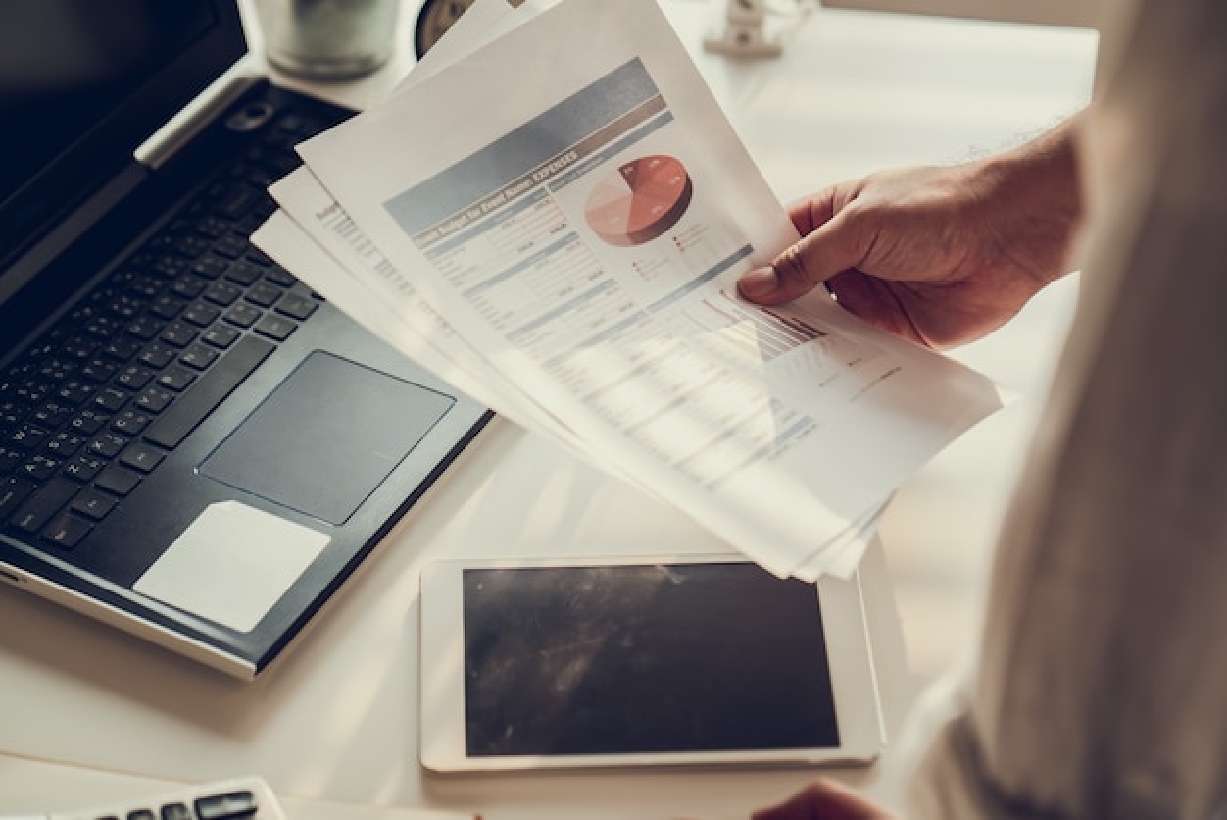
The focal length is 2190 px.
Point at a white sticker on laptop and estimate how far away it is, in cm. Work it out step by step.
Pixel: (232, 563)
Endpoints: (138, 591), (328, 536)
Apparent span = √((328 − 138)² + (591 − 536)²) = 198 px
Physical span ≈ 8.9 cm
Depth = focal length × physical span / apparent span = 2190 × 8.9 / 198 = 98.4 cm
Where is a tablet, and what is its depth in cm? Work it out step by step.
Pixel: (643, 666)
Endpoints: (424, 662), (871, 673)
Apparent span = √((871 − 424)² + (673 − 662)²) = 447 px
Physical span ≈ 19.6 cm
Depth = focal length × physical span / apparent span = 2190 × 19.6 / 447 = 96.0 cm
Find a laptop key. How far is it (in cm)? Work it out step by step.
Pixel: (208, 393)
Endpoints: (153, 442), (263, 340)
Apparent span = √((263 − 153)² + (442 − 340)²) = 150 px
Physical span ≈ 7.2 cm
Depth = focal length × physical span / apparent span = 2190 × 7.2 / 150 = 105.1 cm
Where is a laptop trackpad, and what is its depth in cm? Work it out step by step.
Pixel: (326, 436)
Endpoints: (210, 477), (449, 397)
Apparent span = √((449 − 210)² + (477 − 397)²) = 252 px
Physical span ≈ 12.0 cm
Depth = focal length × physical span / apparent span = 2190 × 12.0 / 252 = 104.3 cm
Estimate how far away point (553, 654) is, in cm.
96.4
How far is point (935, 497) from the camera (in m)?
1.048
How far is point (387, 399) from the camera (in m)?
1.057
